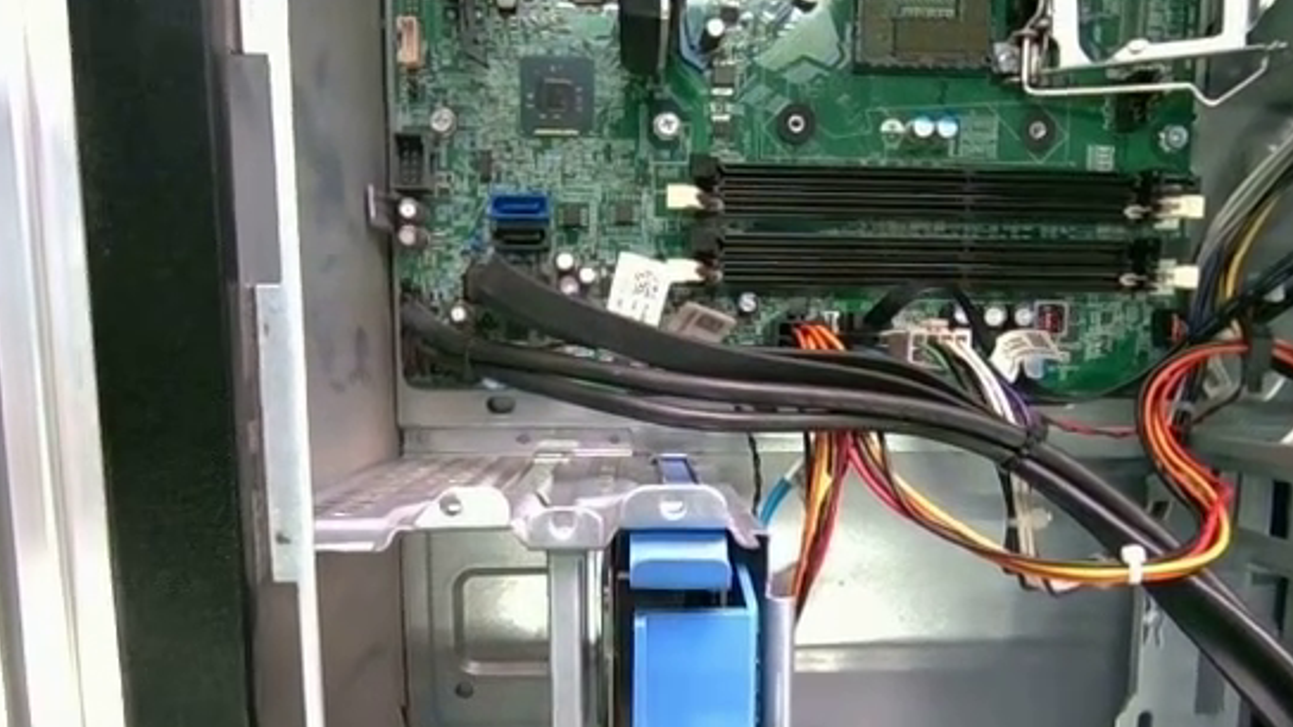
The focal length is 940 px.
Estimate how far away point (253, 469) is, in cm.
13.8
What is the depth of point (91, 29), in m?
0.125
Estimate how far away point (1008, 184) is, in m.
0.285
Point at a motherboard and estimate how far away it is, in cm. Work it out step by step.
Position in the image: (738, 124)
Endpoints: (393, 153), (1189, 153)
Apparent span = 1189 - 393 = 796 px
True span: about 24.3 cm
Distance = focal length * true span / apparent span = 940 * 24.3 / 796 = 28.7 cm
